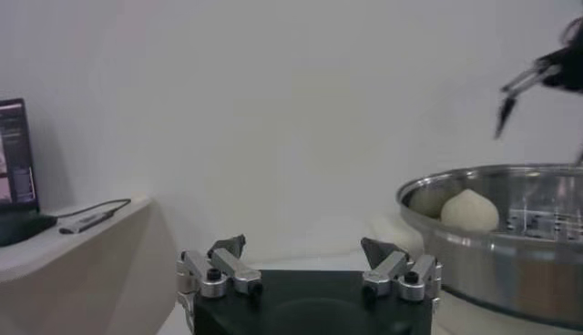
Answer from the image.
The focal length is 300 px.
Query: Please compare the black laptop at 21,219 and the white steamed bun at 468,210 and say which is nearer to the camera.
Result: The white steamed bun
